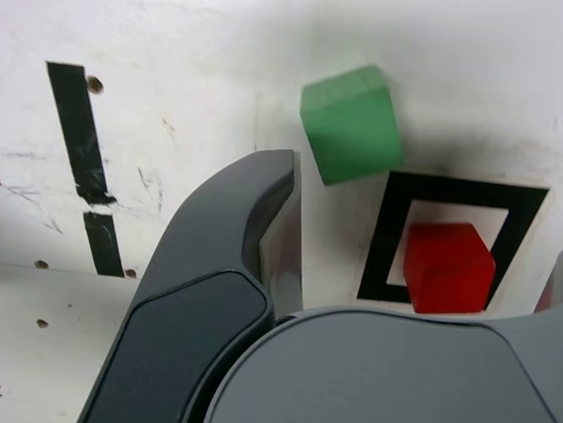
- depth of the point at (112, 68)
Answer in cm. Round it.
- It's roughly 20 cm from the lens.
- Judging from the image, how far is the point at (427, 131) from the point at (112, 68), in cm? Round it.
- About 17 cm.
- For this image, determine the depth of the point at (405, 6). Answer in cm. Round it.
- 18 cm from the camera.
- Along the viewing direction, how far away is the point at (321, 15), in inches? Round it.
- It's roughly 7 in from the lens.
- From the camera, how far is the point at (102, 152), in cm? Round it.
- 23 cm from the camera.
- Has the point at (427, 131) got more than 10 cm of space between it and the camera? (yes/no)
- yes
